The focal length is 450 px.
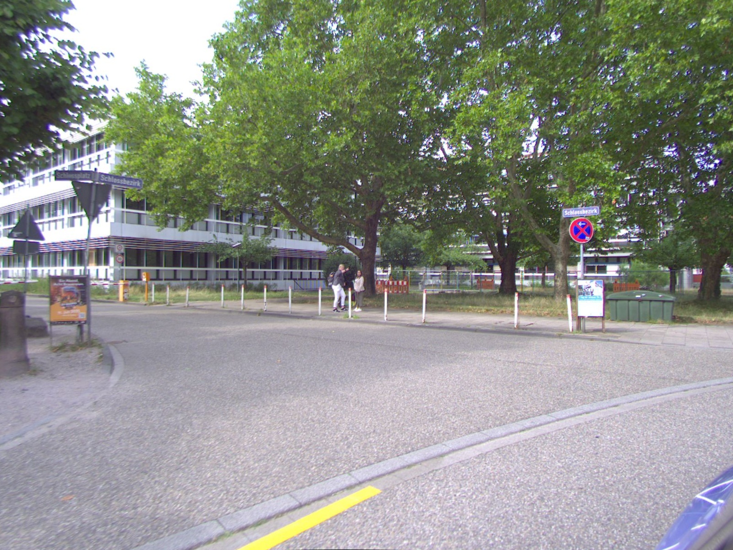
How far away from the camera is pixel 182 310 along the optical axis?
17.4 meters

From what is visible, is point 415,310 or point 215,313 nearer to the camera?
point 215,313

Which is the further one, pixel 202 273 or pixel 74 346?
pixel 202 273

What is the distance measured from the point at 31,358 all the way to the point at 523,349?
8.16 m

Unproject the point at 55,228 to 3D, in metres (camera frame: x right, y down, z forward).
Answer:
(-25.25, -3.64, 35.68)

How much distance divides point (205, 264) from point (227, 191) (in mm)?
16114

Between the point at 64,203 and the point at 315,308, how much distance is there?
1066 inches

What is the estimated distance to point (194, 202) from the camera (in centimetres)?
2050

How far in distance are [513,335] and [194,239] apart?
2796 centimetres

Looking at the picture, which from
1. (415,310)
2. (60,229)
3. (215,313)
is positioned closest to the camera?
(215,313)

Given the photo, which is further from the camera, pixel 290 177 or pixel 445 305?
pixel 290 177

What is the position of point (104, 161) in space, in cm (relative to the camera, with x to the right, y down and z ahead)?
(-1717, -716, 2893)

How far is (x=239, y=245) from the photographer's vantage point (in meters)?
33.4

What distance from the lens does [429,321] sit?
13176mm

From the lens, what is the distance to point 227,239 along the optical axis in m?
35.7

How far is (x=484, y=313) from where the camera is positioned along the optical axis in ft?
51.2

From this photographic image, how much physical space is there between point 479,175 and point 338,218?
498 inches

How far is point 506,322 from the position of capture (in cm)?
1280

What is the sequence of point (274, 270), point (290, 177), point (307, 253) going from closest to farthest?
1. point (290, 177)
2. point (274, 270)
3. point (307, 253)

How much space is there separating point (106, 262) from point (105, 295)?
5451 millimetres

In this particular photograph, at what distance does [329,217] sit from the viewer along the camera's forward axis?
1380 inches

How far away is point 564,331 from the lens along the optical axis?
11.0 m

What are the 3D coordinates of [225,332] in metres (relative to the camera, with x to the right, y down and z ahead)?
(-3.43, 1.34, 10.89)
